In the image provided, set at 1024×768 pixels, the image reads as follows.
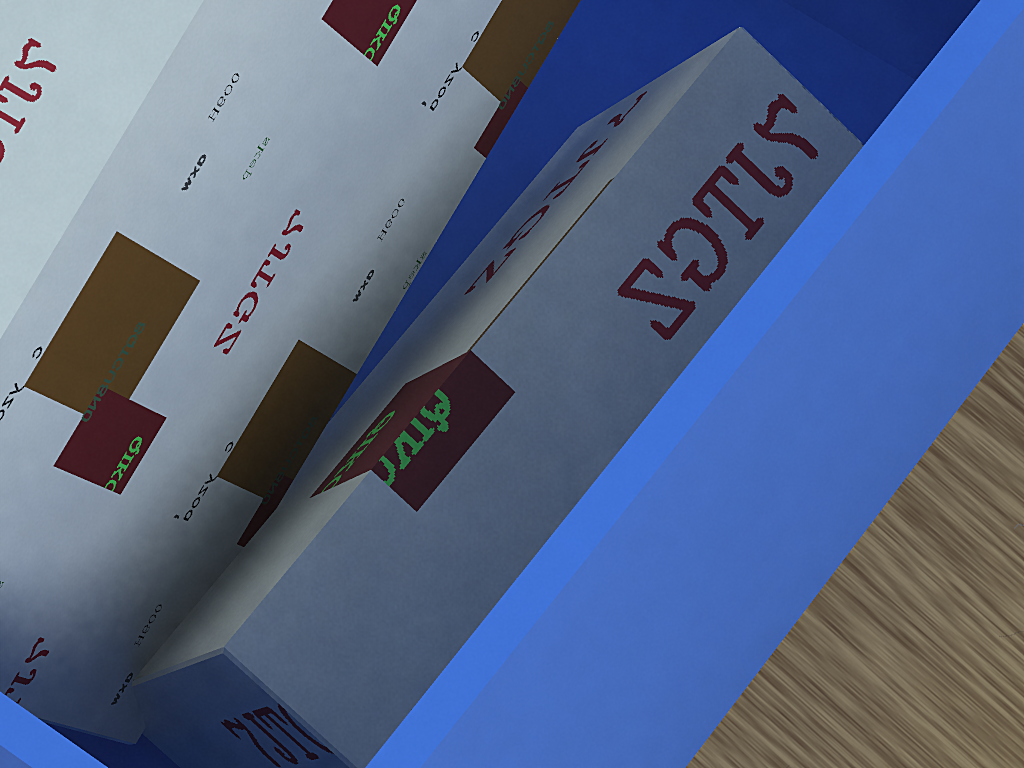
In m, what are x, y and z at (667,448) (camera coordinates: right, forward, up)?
(0.027, 0.653, -0.011)

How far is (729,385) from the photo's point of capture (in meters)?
0.662

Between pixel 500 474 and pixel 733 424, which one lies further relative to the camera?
pixel 500 474

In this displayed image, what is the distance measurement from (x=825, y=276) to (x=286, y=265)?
0.380ft

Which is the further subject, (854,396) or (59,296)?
(854,396)

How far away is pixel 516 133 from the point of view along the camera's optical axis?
87.8 cm

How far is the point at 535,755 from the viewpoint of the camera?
2.260 feet

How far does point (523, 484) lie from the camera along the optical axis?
2.438ft

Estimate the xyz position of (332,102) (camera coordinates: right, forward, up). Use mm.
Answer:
(-34, 717, 53)

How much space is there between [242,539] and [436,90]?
0.104 metres

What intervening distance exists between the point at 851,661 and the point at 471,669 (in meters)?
0.201

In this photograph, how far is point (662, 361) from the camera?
759 mm

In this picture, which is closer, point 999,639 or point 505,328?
point 505,328

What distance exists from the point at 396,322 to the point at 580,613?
8.10 inches

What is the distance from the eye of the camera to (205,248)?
0.702 metres

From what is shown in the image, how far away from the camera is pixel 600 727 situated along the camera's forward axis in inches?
28.36

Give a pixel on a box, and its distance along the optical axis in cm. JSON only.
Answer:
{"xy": [494, 417], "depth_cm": 74.3}

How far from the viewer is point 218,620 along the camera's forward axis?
74.3 centimetres
